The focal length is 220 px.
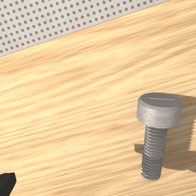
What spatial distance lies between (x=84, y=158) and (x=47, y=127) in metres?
0.030

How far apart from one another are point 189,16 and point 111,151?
8.9 centimetres

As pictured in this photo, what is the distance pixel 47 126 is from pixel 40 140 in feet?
0.035

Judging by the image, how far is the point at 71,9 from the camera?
2.783 feet

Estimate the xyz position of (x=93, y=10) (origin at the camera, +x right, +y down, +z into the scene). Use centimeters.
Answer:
(-1.4, -32.5, 83.8)

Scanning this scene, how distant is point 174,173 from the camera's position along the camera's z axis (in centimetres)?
14.0

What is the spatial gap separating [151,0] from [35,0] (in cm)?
42.3

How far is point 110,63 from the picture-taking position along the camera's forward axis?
12.0 cm

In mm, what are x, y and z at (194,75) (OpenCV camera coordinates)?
(52, -12, 116)

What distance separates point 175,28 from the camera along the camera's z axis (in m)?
0.109

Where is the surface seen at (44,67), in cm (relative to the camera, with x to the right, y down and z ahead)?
(-2.8, -1.6, 12.5)

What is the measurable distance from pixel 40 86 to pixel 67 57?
23mm

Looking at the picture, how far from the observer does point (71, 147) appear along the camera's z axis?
142 millimetres

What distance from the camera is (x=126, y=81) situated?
0.122 metres

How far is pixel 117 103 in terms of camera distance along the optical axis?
12.7 centimetres

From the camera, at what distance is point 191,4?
10.4 centimetres

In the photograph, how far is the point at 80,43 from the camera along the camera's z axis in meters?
0.118
